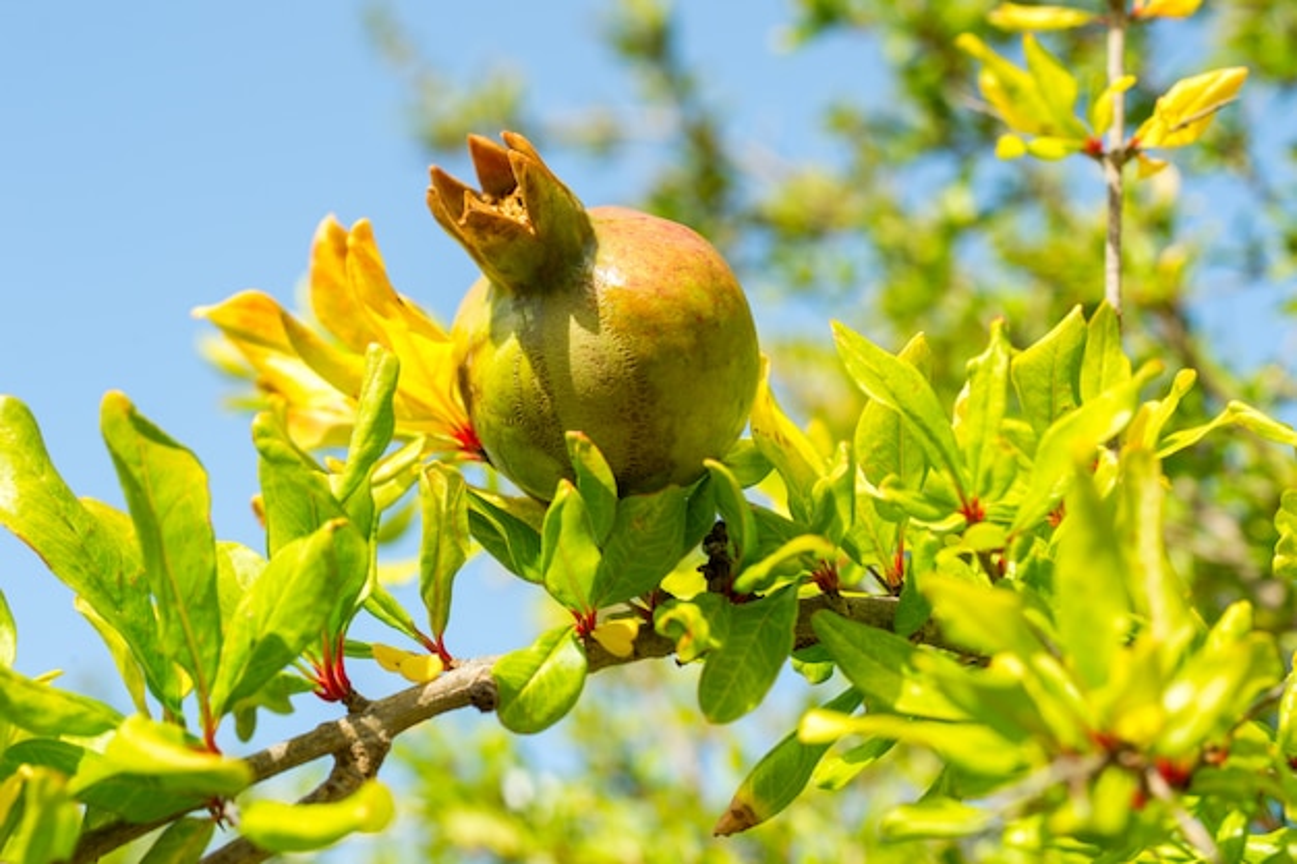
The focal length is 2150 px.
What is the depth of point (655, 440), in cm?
41.7
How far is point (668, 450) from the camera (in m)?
0.42
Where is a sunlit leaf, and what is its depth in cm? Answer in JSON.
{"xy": [170, 537], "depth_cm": 37.7}
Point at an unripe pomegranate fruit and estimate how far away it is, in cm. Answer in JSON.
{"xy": [591, 328], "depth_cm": 41.5}
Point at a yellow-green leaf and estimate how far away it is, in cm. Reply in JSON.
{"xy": [315, 819], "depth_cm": 33.7}
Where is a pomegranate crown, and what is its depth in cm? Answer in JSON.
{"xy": [512, 216], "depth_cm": 42.5}
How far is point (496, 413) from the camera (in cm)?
42.6
